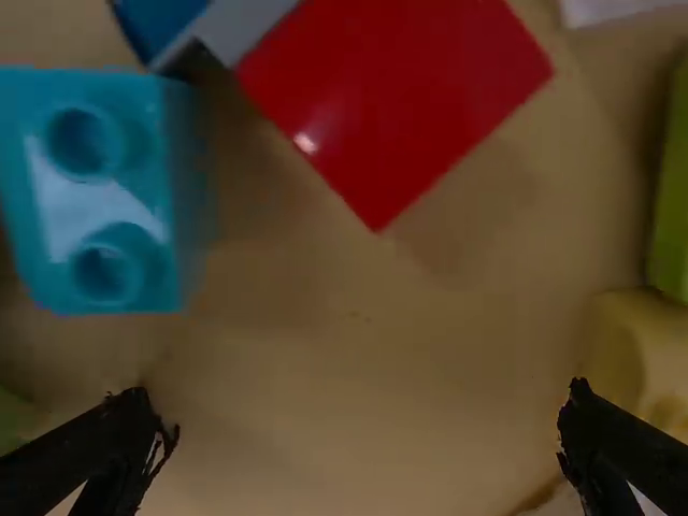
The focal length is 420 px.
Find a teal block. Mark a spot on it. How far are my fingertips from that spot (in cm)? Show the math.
Where the fingertips would meet: pixel (355, 414), depth ~ 9.5 cm
Teal block: pixel (102, 194), depth ~ 5.6 cm
Ahead = object depth - fingertip depth = 5.6 - 9.5 = -3.9 cm
Right of the fingertips ~ -3.4 cm
Down from the fingertips ~ -4.4 cm
Distance = sqrt(ahead**2 + right**2 + down**2) = sqrt((-3.9)**2 + (-3.4)**2 + (-4.4)**2) = 6.8 cm
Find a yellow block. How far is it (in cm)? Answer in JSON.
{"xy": [635, 360], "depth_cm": 9.7}
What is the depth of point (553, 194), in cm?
9.6
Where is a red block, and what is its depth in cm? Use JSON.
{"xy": [398, 92], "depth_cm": 5.6}
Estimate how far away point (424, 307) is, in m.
0.100
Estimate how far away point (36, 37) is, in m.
0.069
